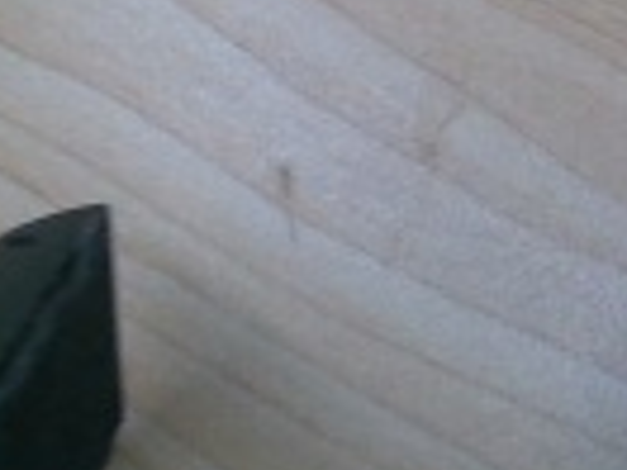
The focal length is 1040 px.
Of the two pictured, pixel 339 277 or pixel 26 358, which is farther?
pixel 339 277

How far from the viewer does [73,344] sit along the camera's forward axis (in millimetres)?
79

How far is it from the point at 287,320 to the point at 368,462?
1.8cm

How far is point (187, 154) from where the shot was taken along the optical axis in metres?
0.124

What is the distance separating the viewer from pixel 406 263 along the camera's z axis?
116mm

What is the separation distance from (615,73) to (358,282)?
0.137ft

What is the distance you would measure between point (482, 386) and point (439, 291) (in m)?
0.012

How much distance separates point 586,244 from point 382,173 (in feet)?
0.081

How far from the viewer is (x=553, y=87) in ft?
0.409

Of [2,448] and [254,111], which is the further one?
[254,111]

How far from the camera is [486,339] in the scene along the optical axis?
111 millimetres

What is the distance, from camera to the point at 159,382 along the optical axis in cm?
11.2

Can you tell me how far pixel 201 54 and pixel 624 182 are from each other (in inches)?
2.13

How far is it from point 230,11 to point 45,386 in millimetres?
73

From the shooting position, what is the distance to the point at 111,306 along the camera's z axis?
0.089m

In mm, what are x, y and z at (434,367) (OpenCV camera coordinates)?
(13, 14, 110)

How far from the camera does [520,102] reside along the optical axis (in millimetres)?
124

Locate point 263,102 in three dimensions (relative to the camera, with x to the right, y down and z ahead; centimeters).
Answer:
(-0.6, -1.6, 12.7)

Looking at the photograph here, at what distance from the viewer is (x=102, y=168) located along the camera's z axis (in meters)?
0.124

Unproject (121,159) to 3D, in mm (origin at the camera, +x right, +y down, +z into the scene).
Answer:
(-23, -9, 125)

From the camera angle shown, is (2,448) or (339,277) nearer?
(2,448)
